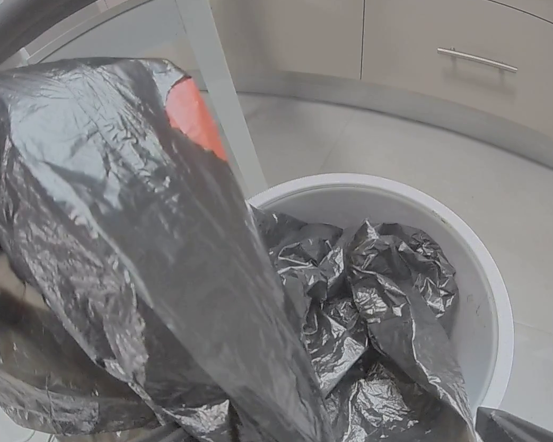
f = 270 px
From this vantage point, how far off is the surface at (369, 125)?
About 66.1 centimetres

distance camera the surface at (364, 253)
About 17.4 centimetres

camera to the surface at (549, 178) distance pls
About 47.3 centimetres

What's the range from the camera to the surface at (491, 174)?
About 50.6 centimetres

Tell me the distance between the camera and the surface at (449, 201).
About 48.1 centimetres

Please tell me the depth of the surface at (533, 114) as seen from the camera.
About 40.5 centimetres

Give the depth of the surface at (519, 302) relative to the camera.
About 33.2 centimetres

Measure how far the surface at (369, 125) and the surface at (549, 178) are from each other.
About 47.5 centimetres

